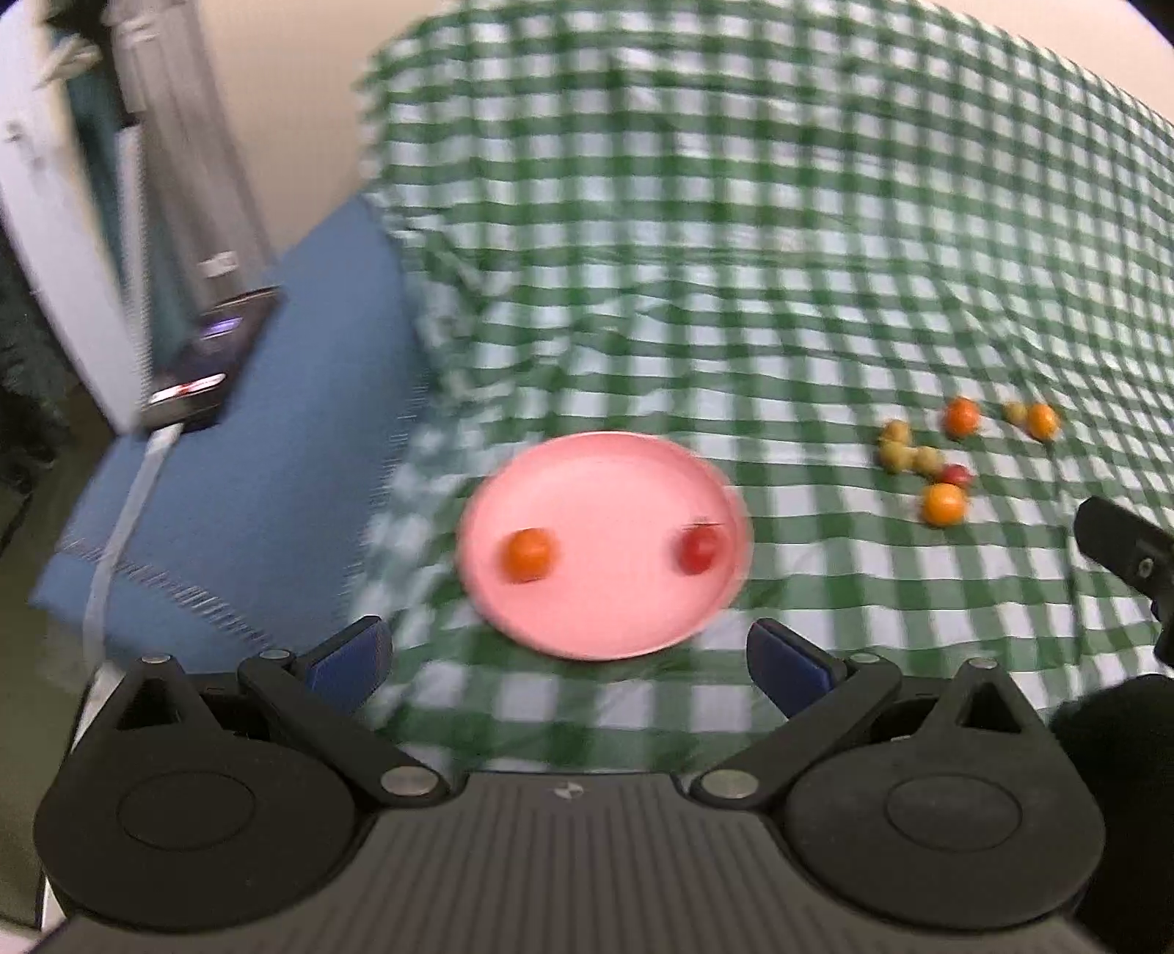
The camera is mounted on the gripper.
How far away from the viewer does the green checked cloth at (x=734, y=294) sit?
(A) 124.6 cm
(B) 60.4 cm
B
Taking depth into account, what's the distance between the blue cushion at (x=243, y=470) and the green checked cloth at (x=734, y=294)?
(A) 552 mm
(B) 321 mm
A
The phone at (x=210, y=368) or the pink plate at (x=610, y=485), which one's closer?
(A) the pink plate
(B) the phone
B
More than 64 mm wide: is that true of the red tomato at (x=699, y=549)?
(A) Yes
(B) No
B
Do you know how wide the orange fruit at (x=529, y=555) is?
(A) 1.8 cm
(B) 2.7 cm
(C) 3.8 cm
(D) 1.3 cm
C
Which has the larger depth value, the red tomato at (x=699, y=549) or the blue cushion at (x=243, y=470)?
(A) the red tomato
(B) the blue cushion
A
